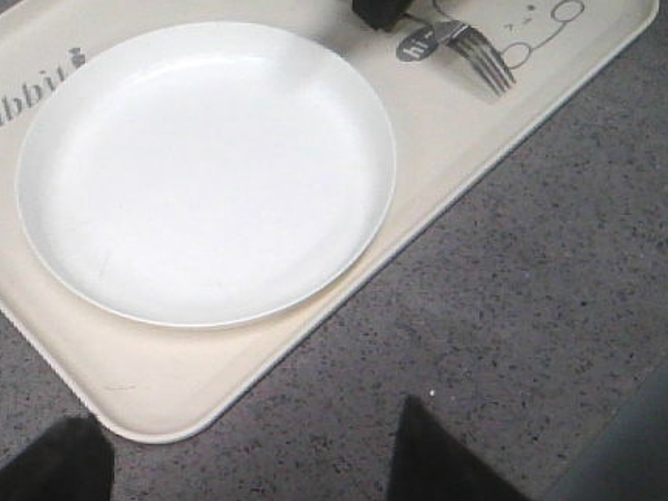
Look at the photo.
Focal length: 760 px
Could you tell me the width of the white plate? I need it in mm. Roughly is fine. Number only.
183
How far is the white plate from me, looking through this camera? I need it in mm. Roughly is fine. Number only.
383
